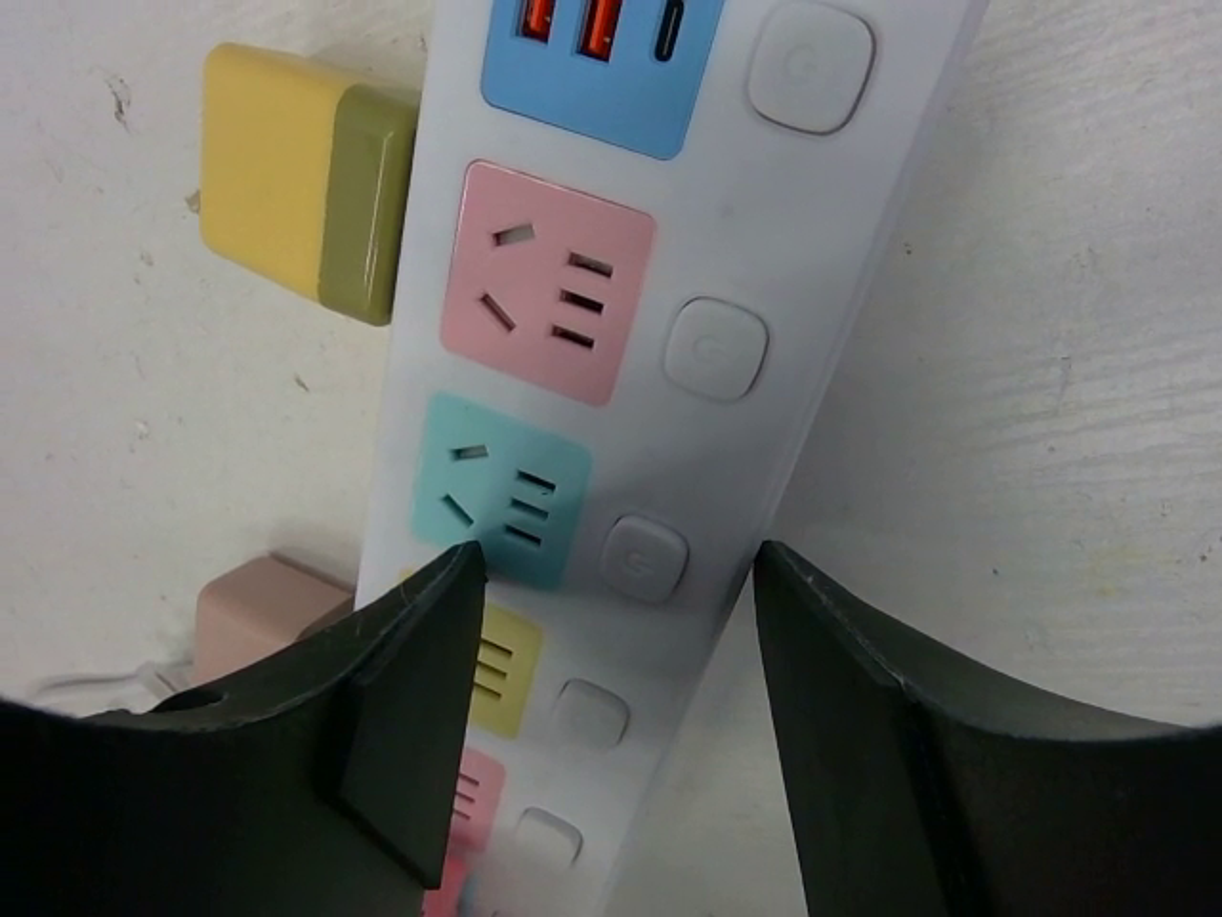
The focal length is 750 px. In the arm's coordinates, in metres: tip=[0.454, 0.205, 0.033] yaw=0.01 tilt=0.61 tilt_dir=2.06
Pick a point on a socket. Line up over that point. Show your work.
Socket: at (548, 266)
Going straight down, the gripper lands at: (619, 560)
Error right in the image: about -0.009 m
Error up in the image: about 0.056 m
Image right, in the arm's axes = (cos(yaw), sin(yaw)) = (cos(0.01), sin(0.01)) = (1.000, 0.010)
Image up, in the arm's axes = (-sin(yaw), cos(yaw)) = (-0.010, 1.000)
Move = error right * image right + error up * image up = -0.009 * (1.000, 0.010) + 0.056 * (-0.010, 1.000) = (-0.010, 0.056) m
Goal = tip + move = (0.454, 0.205) + (-0.010, 0.056) = (0.444, 0.261) m
Distance to move = sqrt((-0.010)^2 + 0.056^2) = 0.057 m
Lined up before moving (within 0.02 m)? 0.057 >= 0.02, so no
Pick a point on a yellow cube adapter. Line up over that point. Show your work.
Yellow cube adapter: at (308, 144)
Going straight down, the gripper lands at: (619, 560)
Error right in the image: about -0.053 m
Error up in the image: about 0.077 m
Image right, in the arm's axes = (cos(yaw), sin(yaw)) = (cos(0.01), sin(0.01)) = (1.000, 0.010)
Image up, in the arm's axes = (-sin(yaw), cos(yaw)) = (-0.010, 1.000)
Move = error right * image right + error up * image up = -0.053 * (1.000, 0.010) + 0.077 * (-0.010, 1.000) = (-0.054, 0.076) m
Goal = tip + move = (0.454, 0.205) + (-0.054, 0.076) = (0.400, 0.281) m
Distance to move = sqrt((-0.054)^2 + 0.076^2) = 0.093 m
Lined up before moving (within 0.02 m)? 0.093 >= 0.02, so no
